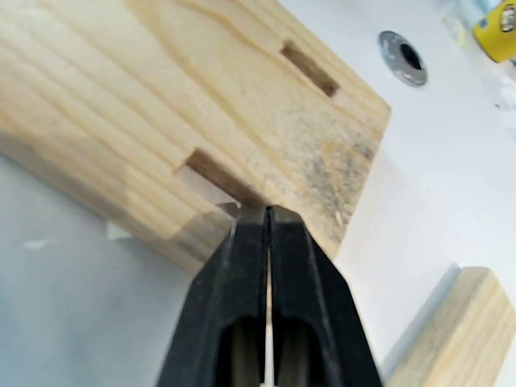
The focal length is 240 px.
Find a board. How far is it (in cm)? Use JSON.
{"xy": [461, 348], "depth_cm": 13.4}
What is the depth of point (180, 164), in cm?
9.3
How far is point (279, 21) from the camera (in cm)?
12.4
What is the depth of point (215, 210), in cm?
9.3
